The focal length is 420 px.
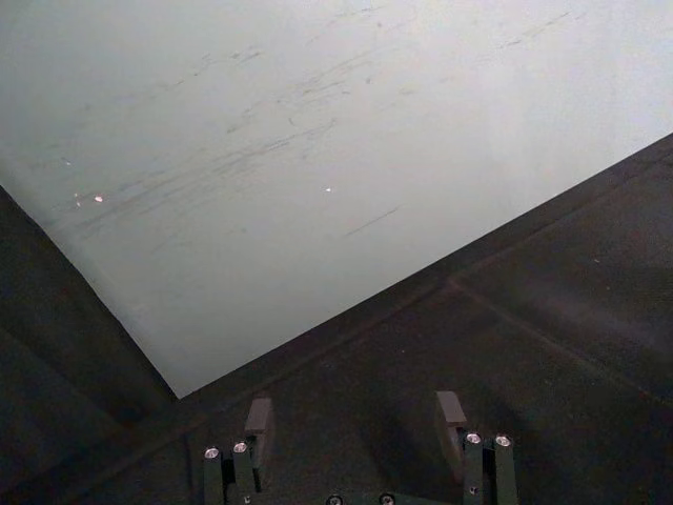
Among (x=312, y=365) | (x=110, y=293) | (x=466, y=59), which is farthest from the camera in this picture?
(x=466, y=59)

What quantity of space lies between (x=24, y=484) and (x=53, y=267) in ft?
0.893

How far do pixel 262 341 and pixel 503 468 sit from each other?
0.661 m

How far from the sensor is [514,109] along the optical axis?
0.788 meters

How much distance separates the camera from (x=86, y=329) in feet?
1.925

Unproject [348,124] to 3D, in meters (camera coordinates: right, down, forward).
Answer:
(0.017, -0.203, 0.690)

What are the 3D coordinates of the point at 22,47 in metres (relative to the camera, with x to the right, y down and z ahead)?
(-0.401, -0.252, 0.522)

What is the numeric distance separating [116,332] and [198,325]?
0.427ft

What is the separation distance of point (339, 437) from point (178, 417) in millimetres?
180

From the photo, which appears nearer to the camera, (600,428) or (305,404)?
(600,428)

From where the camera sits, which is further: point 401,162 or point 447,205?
point 447,205

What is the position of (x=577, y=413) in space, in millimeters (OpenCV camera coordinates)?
(150, 105, 258)

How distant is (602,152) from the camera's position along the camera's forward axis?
0.897 metres

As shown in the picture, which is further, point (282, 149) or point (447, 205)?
point (447, 205)

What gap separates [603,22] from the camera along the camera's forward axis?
796 millimetres

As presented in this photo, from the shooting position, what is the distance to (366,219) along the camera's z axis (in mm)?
752

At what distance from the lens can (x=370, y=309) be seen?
0.421 m

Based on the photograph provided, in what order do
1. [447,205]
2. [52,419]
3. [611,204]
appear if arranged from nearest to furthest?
[611,204] → [52,419] → [447,205]

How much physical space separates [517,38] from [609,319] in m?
0.624

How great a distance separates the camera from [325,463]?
28.6 centimetres

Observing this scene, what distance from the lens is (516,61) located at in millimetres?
759

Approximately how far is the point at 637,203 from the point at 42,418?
0.749 metres

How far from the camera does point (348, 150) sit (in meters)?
0.703
